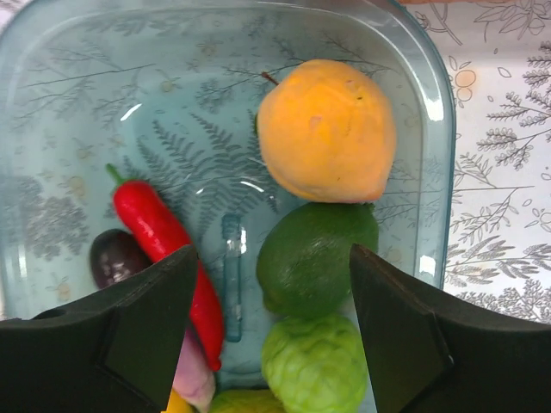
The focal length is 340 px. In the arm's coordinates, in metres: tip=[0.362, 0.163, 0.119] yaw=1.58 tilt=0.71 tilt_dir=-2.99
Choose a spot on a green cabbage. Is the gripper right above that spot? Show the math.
Green cabbage: pixel (314, 366)
Where the gripper would land: (284, 226)
Error right in the picture ≈ 0.019 m
Error up in the picture ≈ -0.082 m
Picture right, in the arm's axes = (cos(yaw), sin(yaw)) = (cos(1.58), sin(1.58)) = (-0.009, 1.000)
Picture up, in the arm's axes = (-sin(yaw), cos(yaw)) = (-1.000, -0.009)
Move = error right × picture right + error up × picture up = 0.019 × (-0.009, 1.000) + (-0.082) × (-1.000, -0.009) = (0.082, 0.020) m
Goal = tip + move = (0.362, 0.163) + (0.082, 0.020) = (0.444, 0.183) m
Distance to move = √(0.082² + 0.020²) = 0.084 m
Lined up (within 0.02 m)? 0.084 ≥ 0.02, so no
